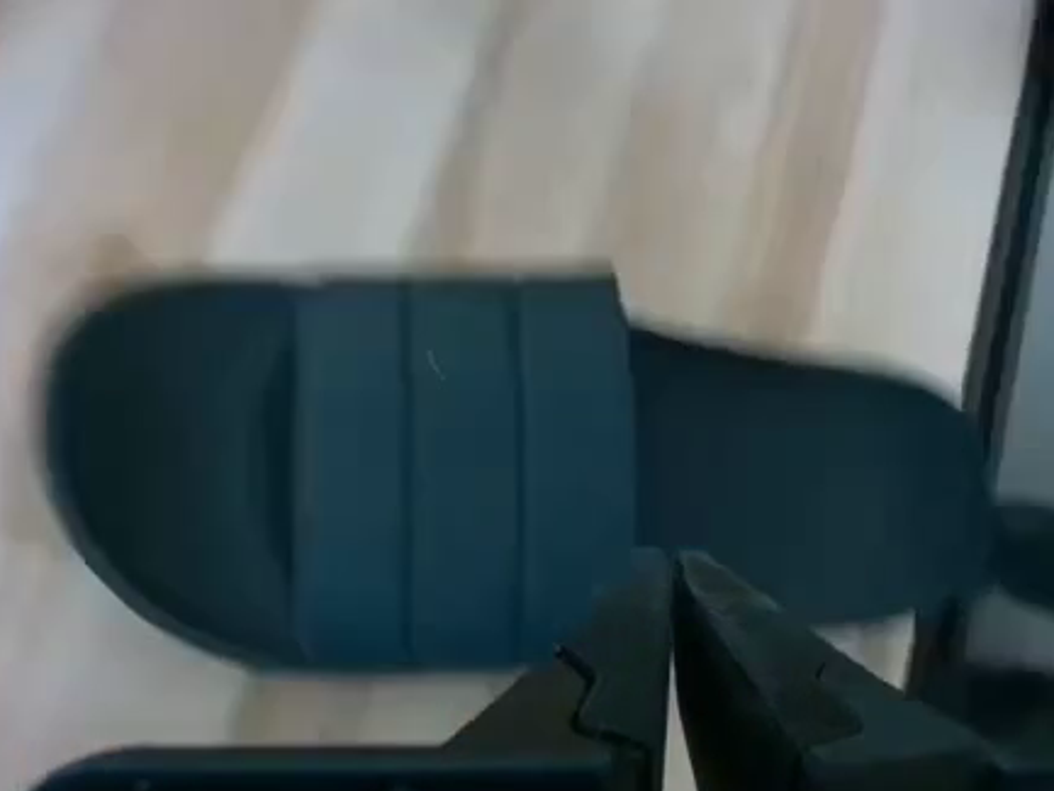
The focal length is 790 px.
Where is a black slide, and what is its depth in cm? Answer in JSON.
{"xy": [373, 463], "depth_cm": 15.7}
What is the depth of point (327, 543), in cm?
15.6
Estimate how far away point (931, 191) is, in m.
0.276
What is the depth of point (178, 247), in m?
0.200
